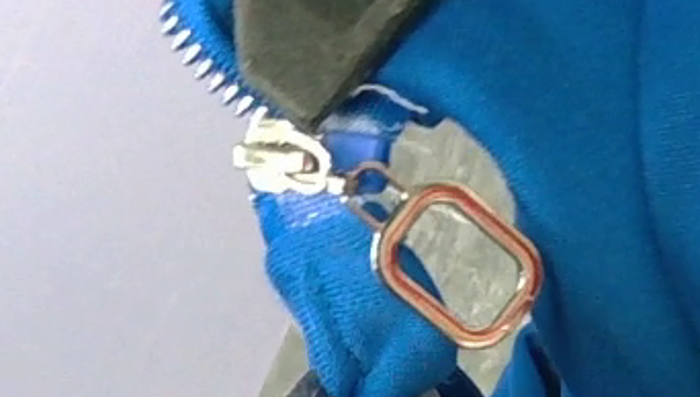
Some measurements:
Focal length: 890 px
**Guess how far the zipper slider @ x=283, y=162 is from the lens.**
approx. 0.122 m

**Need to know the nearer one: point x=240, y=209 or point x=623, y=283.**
point x=623, y=283

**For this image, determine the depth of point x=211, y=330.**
approx. 0.744 m

